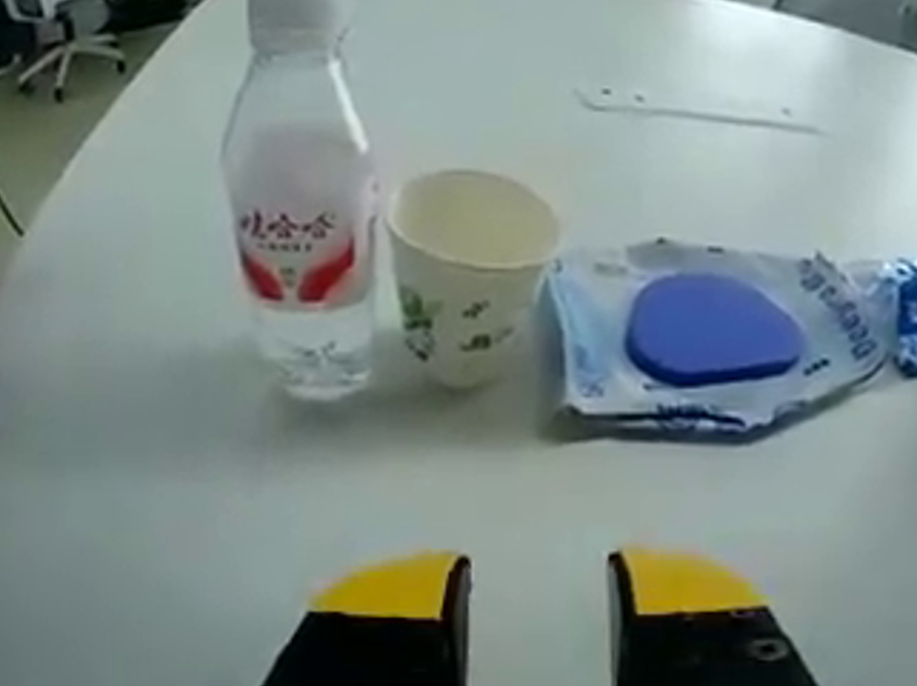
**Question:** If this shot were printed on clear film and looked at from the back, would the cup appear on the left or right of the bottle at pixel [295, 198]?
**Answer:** Left

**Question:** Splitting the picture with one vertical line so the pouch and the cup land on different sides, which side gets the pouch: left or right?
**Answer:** Right

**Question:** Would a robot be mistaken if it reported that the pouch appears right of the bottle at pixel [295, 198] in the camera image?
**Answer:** No

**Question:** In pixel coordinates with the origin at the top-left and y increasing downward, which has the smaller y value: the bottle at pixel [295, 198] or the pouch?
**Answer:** The bottle

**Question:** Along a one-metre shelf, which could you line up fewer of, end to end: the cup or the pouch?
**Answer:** The pouch

